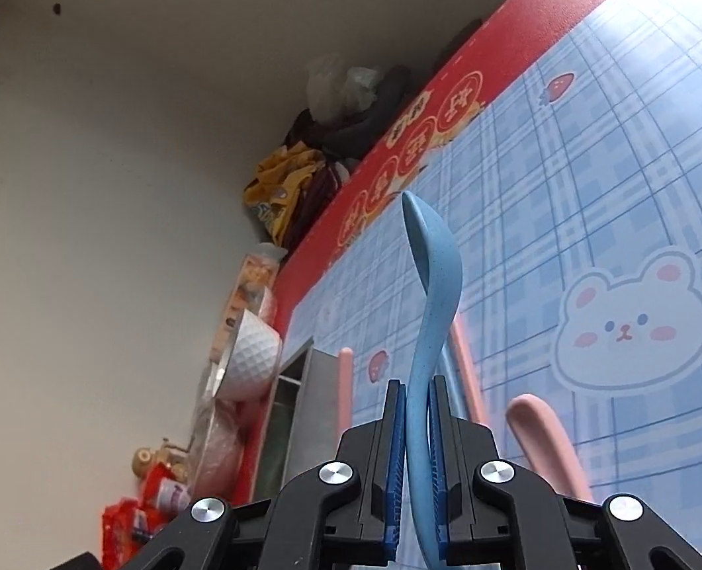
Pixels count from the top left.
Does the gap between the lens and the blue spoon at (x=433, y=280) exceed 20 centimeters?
Nope
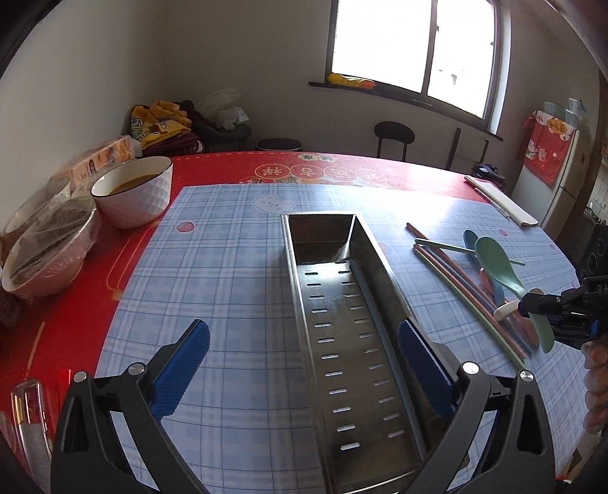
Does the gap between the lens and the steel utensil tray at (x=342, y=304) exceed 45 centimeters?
Nope
